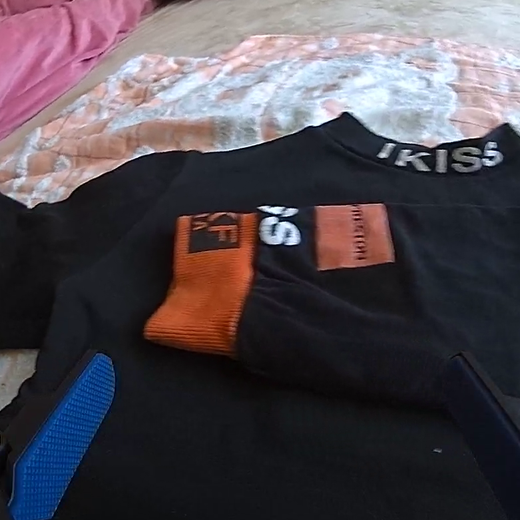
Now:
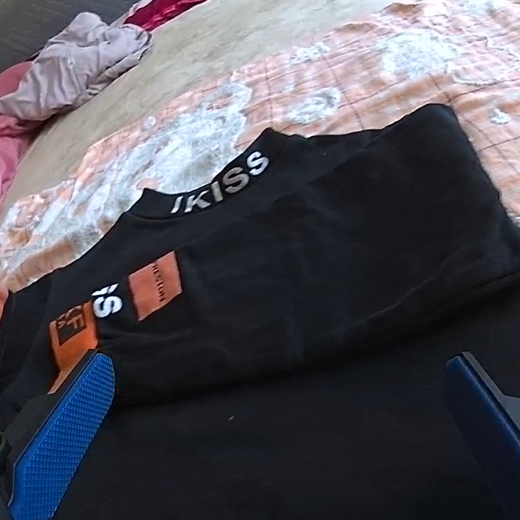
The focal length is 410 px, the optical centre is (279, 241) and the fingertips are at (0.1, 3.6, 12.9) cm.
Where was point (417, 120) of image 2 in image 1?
out of view
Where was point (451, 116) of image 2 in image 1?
out of view
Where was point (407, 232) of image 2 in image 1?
out of view
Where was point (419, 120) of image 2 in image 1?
out of view
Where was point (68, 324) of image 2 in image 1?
[210, 230]
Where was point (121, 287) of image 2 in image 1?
[302, 217]
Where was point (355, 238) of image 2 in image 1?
out of view
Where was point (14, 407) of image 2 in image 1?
[83, 304]
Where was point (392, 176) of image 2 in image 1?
out of view
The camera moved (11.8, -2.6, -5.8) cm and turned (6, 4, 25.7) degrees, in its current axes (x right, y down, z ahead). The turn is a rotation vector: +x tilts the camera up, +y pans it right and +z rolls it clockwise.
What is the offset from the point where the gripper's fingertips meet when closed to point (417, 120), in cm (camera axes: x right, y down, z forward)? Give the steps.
Match in image 1: out of view, so can't triangulate
Estimated depth ≈ 27.6 cm
Right of the camera ≈ 10.0 cm
Down from the camera ≈ -8.8 cm
Offset = (right, down, depth) − fingertips = (10.0, -8.8, 27.6) − (0.1, 3.6, 12.9) = (9.9, -12.4, 14.7) cm
Between the fingers? no
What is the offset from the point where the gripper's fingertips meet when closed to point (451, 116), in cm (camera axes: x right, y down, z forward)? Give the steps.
Match in image 1: out of view, so can't triangulate
Estimated depth ≈ 27.1 cm
Right of the camera ≈ 12.6 cm
Down from the camera ≈ -9.1 cm
Offset = (right, down, depth) − fingertips = (12.6, -9.1, 27.1) − (0.1, 3.6, 12.9) = (12.5, -12.7, 14.2) cm
Between the fingers? no
